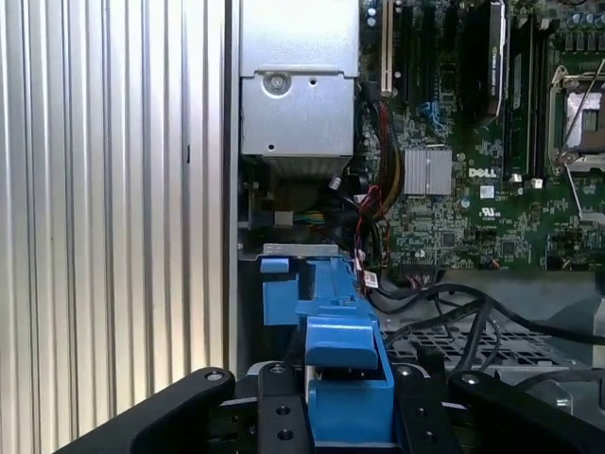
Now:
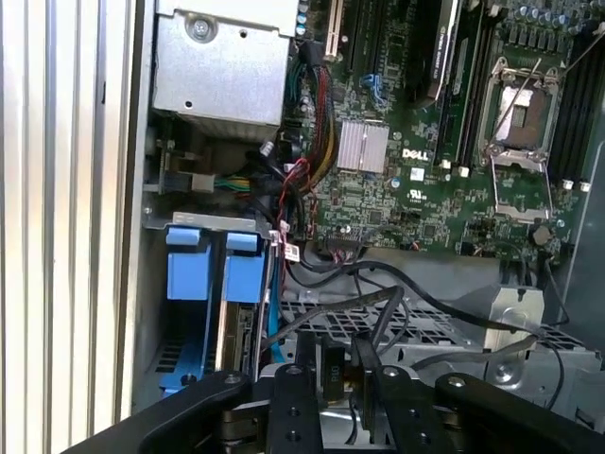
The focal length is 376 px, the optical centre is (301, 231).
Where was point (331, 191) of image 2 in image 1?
[401, 218]
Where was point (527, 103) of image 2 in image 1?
[597, 106]
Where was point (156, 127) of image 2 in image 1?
[242, 172]
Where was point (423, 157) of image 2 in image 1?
[491, 174]
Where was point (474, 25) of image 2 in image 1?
[525, 40]
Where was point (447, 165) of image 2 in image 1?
[518, 179]
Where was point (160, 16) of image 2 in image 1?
[243, 78]
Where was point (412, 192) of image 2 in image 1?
[484, 210]
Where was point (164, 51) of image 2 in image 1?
[247, 106]
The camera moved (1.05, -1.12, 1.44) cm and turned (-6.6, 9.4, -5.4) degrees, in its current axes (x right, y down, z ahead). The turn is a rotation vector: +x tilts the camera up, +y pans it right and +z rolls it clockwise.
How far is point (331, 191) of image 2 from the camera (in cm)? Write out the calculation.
Match in image 1: (401, 218)
Lens distortion: small
Without the rotation = (401, 218) rotated by (6.6, -9.4, 5.4) degrees = (341, 182)
Disparity in x = 341 − 331 = 10 px
Pixels from centre = 341 − 301 = 40 px
Depth = (focal length × move right − pixels from centre × move ahead) / disparity = (376 × 1.05 − 40 × 1.44) / 10 = (394.8 − 57.6) / 10 = 337.2 / 10 = 33.7 cm
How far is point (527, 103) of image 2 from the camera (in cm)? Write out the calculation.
Match in image 1: (597, 106)
Lens distortion: small
Without the rotation = (597, 106) rotated by (6.6, -9.4, 5.4) degrees = (528, 97)
Disparity in y = 97 − 103 = -6 px, too small to triangulate
Depth ≈ 36.5 cm
